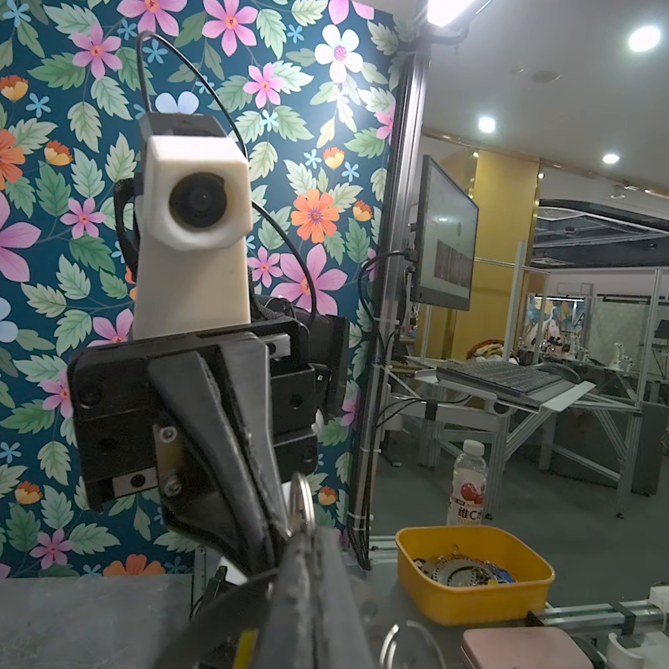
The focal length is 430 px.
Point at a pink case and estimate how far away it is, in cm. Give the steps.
Position in the image: (522, 655)
Opposite edges: (463, 656), (587, 656)
Span in pixels = 587 - 463 = 124 px
Physical span ≈ 17.0 cm
Depth = focal length · physical span / span in pixels = 430 · 17.0 / 124 = 59.0 cm
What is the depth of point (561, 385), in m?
0.72
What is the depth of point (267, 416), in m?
0.15
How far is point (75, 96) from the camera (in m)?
0.66
